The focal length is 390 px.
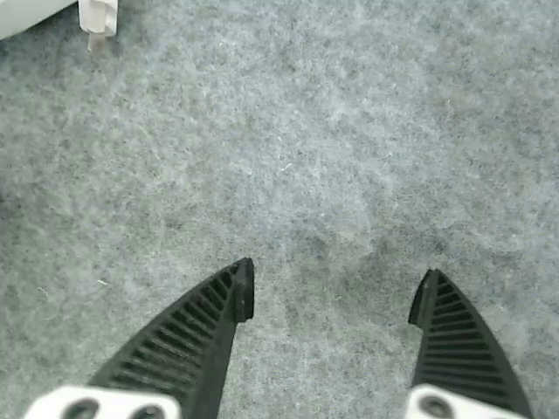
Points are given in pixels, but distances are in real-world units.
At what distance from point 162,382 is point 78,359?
10.5 cm

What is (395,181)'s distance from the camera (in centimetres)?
17.7

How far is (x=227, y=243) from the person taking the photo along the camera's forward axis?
0.169 m

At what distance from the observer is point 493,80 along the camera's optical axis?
7.32 inches

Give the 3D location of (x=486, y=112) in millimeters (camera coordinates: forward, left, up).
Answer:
(183, -92, 45)

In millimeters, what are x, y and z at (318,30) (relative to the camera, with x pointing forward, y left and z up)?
(187, -14, 85)

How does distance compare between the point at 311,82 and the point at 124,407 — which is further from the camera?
the point at 311,82

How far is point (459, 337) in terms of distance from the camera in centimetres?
9.8

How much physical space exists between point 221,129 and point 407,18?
0.340 feet

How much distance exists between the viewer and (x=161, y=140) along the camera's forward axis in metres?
0.177

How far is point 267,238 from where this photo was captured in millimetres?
169

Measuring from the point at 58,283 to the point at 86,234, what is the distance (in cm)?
2.3

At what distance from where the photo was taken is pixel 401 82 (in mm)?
184

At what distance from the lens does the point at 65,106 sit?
17.8 centimetres

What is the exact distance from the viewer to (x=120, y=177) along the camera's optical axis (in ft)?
0.571

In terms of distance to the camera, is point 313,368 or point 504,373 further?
point 313,368

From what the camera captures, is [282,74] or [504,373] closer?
[504,373]

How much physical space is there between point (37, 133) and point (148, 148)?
4.9cm

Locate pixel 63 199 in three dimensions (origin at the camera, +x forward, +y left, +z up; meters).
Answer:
(0.172, 0.098, 0.005)

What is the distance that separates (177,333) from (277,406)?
0.285ft
